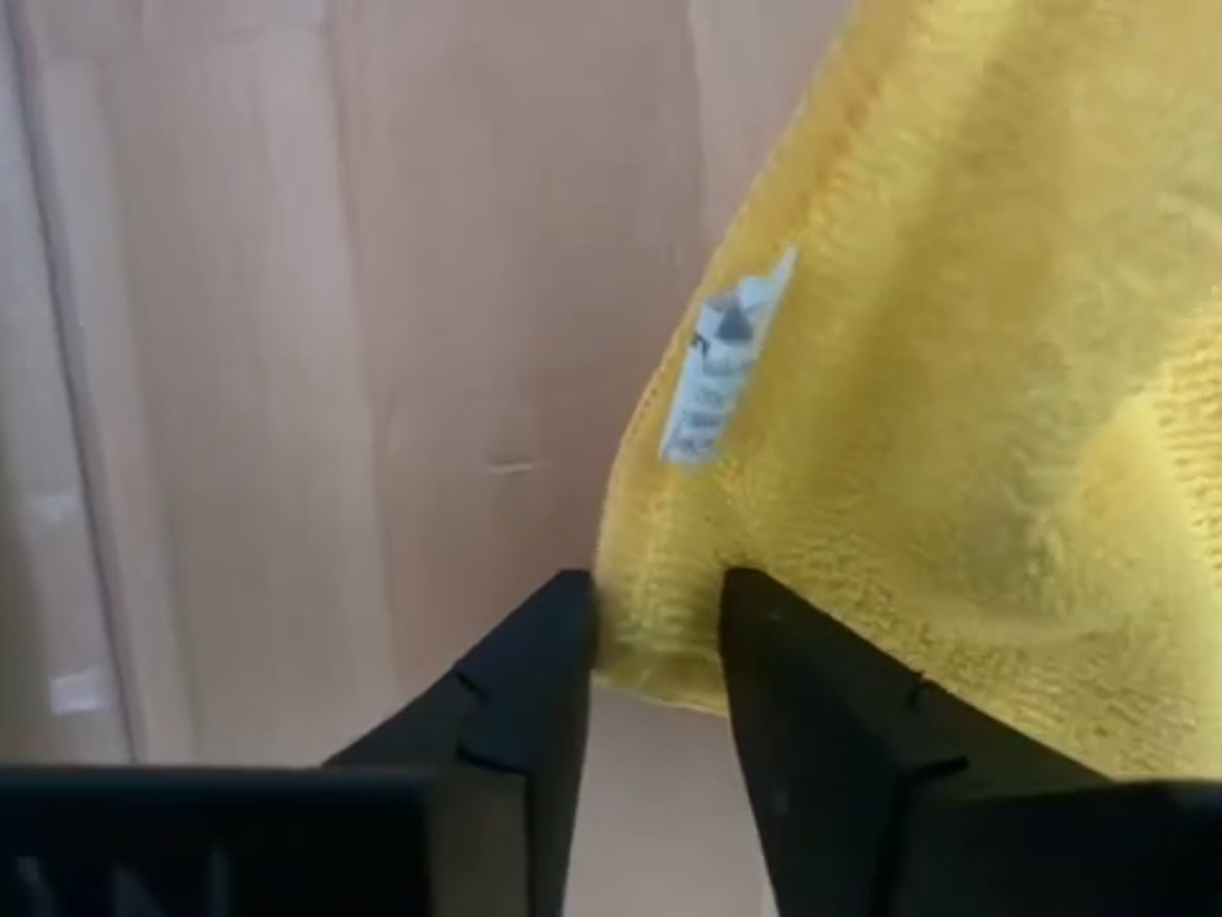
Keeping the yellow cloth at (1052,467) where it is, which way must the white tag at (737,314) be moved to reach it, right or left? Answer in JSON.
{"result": "right"}

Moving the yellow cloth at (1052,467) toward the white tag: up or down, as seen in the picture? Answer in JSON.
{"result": "up"}

